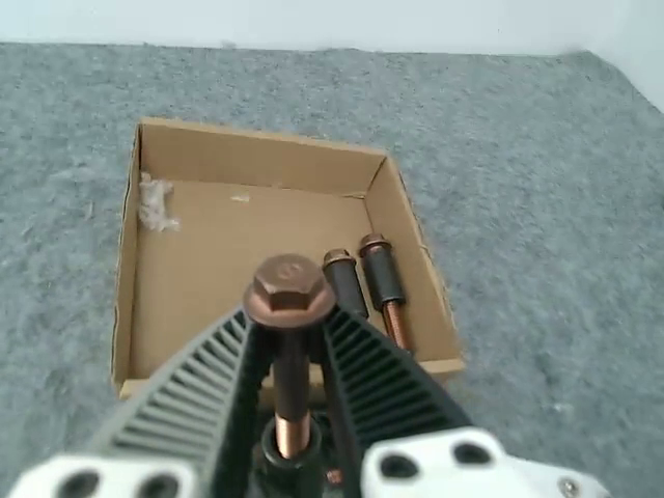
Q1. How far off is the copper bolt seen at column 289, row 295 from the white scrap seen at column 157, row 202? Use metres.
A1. 0.190 m

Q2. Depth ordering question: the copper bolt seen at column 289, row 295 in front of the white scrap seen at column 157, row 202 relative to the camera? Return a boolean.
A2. true

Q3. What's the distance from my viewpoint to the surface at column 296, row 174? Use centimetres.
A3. 31.0 cm

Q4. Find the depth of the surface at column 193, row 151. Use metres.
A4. 0.280 m

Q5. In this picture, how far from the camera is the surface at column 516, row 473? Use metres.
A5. 0.072 m

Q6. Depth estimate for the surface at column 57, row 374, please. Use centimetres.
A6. 20.5 cm

